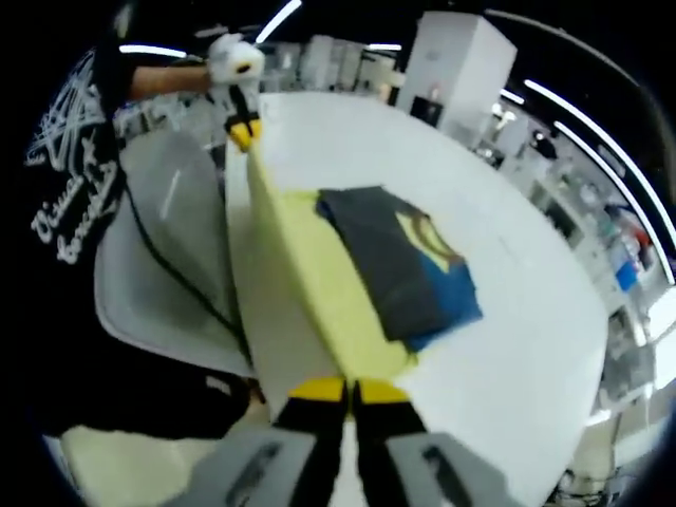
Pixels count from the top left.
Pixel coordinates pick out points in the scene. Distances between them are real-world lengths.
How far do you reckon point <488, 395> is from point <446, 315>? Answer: 0.137 m
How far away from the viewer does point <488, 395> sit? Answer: 0.227 m
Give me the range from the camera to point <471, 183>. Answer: 0.643 m
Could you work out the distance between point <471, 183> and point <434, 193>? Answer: 0.275 m
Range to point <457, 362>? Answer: 0.253 m
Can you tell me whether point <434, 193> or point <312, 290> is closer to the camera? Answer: point <312, 290>
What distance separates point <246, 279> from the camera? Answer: 0.274 m
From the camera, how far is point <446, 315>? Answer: 0.289 m
